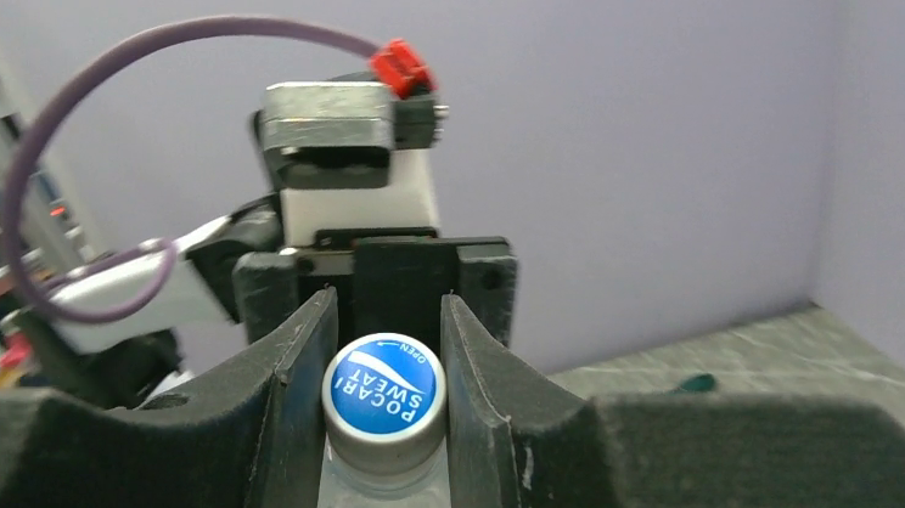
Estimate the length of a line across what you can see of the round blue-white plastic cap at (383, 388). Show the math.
Physical size: about 3.1 cm
Edges: (383, 333), (383, 474)
Apparent size = 474 - 333 = 141 px
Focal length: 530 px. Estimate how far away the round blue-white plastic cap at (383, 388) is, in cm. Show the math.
Distance = focal length * physical size / apparent size = 530 * 3.1 / 141 = 11.7 cm
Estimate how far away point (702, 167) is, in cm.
71.3
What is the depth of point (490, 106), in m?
0.666
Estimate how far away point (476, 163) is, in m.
0.694
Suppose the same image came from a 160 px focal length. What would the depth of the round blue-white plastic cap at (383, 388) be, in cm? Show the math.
Distance = focal length * physical size / apparent size = 160 * 3.1 / 141 = 3.5 cm
